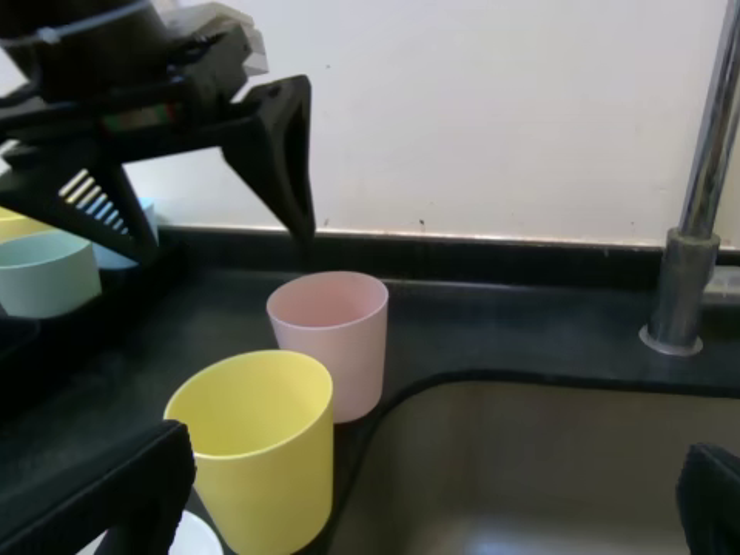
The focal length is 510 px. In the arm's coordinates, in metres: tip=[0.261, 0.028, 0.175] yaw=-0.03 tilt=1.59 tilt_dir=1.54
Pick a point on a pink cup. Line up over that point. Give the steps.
Pink cup: pixel (332, 343)
Spot straight below the gripper: below the picture
Offset right in the picture ≈ -0.069 m
Offset up in the picture ≈ 0.175 m
Picture right, in the arm's axes = (cos(yaw), sin(yaw)) = (cos(-0.03), sin(-0.03)) = (1.000, -0.030)
Picture up, in the arm's axes = (-sin(yaw), cos(yaw)) = (0.030, 1.000)
Move = offset right × picture right + offset up × picture up = -0.069 × (1.000, -0.030) + 0.175 × (0.030, 1.000) = (-0.064, 0.177) m
Goal = tip + move = (0.261, 0.028) + (-0.064, 0.177) = (0.197, 0.205) m
Length of the move = √((-0.064)² + 0.177²) = 0.188 m
Already lined up (within 0.02 m)? 0.188 ≥ 0.02, so no
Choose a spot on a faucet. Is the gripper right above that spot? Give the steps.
Faucet: pixel (708, 171)
Spot straight below the gripper: below the picture
Offset right in the picture ≈ 0.184 m
Offset up in the picture ≈ 0.278 m
Picture right, in the arm's axes = (cos(yaw), sin(yaw)) = (cos(-0.03), sin(-0.03)) = (1.000, -0.030)
Picture up, in the arm's axes = (-sin(yaw), cos(yaw)) = (0.030, 1.000)
Move = offset right × picture right + offset up × picture up = 0.184 × (1.000, -0.030) + 0.278 × (0.030, 1.000) = (0.192, 0.272) m
Goal = tip + move = (0.261, 0.028) + (0.192, 0.272) = (0.453, 0.300) m
Length of the move = √(0.192² + 0.272²) = 0.333 m
Lined up (within 0.02 m)? 0.333 ≥ 0.02, so no
